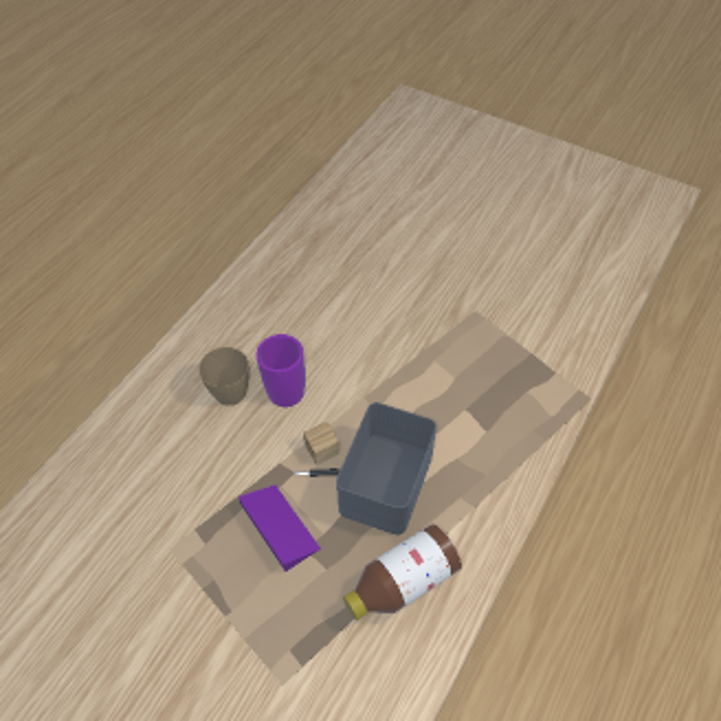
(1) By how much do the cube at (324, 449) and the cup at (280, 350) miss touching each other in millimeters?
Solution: 58 millimeters
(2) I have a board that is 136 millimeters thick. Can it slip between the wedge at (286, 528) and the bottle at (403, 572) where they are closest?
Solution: no
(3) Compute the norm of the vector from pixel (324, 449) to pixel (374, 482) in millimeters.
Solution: 76 millimeters
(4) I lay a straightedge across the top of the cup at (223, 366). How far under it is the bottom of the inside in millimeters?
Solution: 55 millimeters
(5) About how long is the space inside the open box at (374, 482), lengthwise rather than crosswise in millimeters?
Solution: 121 millimeters
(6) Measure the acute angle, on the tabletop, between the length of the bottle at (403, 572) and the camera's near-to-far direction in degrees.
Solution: 58 deg
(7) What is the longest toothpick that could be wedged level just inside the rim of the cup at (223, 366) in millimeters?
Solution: 61 millimeters
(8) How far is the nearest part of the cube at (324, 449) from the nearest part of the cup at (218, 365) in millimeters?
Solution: 102 millimeters
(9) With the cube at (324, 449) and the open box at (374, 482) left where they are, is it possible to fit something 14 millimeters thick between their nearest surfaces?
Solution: yes
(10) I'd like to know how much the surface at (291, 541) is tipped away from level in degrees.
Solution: 27 deg
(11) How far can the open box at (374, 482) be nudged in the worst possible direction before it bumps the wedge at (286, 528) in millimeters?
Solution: 43 millimeters
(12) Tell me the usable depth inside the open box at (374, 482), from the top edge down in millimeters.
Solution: 74 millimeters
